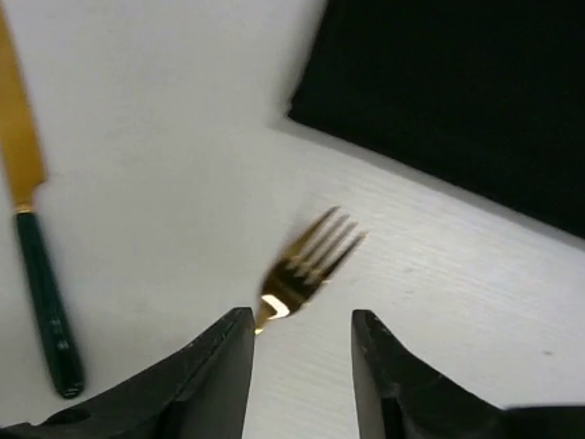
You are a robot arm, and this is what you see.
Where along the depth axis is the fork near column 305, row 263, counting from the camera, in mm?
248
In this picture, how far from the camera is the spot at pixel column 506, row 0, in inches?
10.7
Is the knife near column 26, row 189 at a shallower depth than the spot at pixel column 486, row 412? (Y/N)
N
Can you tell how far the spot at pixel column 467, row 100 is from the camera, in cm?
26.0
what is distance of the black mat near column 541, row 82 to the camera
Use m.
0.268
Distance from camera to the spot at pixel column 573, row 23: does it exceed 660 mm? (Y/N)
N
